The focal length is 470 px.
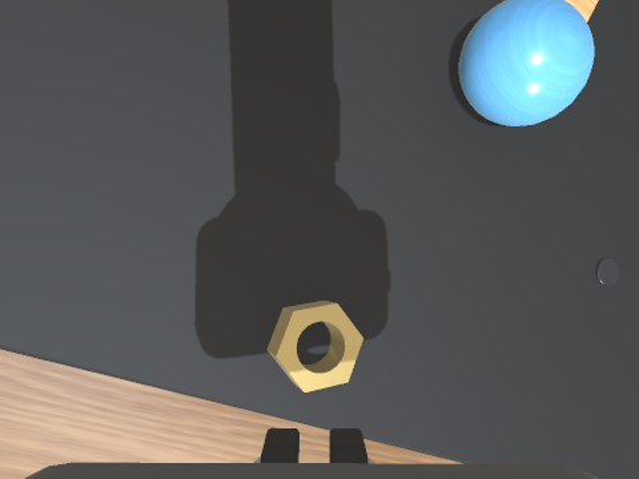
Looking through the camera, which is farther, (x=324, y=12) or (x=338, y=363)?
(x=324, y=12)

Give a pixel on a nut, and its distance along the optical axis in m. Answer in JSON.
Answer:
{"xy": [336, 355], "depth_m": 0.234}

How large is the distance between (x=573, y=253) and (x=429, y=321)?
113mm

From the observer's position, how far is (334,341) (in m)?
0.241

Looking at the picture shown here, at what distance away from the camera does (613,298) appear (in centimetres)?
31.0

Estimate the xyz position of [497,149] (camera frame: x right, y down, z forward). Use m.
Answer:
(0.109, -0.055, 0.287)

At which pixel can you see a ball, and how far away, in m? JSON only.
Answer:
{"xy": [526, 60], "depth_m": 0.225}

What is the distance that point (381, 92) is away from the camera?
0.264 m

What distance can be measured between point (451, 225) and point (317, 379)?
120 millimetres

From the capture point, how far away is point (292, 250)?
0.795ft

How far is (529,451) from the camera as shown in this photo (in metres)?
0.282

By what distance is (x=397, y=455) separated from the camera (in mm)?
914

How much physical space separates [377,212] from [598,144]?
171 mm

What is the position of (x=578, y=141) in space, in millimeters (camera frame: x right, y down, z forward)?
(170, -64, 308)

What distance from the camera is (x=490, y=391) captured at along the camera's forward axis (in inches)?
10.85

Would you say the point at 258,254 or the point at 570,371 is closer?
the point at 258,254

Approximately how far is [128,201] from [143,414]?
0.666 metres

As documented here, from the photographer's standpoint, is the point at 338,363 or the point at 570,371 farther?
the point at 570,371

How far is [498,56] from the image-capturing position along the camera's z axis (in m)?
0.231
